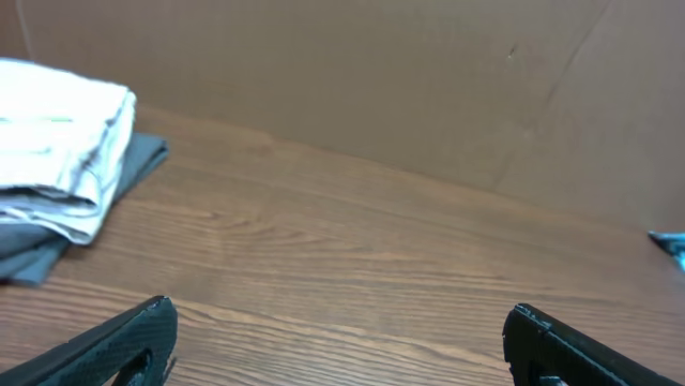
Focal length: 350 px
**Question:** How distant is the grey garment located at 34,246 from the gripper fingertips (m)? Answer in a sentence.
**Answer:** From the end effector fingertips to the grey garment located at 34,246 it is 0.286 m.

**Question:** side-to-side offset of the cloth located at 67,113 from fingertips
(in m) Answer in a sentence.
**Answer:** In the left-right direction, the cloth located at 67,113 is displaced from the claw by 0.269 m to the left.

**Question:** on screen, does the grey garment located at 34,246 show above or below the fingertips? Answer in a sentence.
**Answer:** In the image, the grey garment located at 34,246 is above the fingertips.

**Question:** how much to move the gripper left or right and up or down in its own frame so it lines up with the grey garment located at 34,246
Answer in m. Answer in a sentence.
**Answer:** The sideways and vertical offset from the gripper's axis to the grey garment located at 34,246 is 0.233 m to the left and 0.078 m down.

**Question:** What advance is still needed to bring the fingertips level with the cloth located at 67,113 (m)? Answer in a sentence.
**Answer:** The approach depth from the fingertips to the cloth located at 67,113 is about 0.265 m.

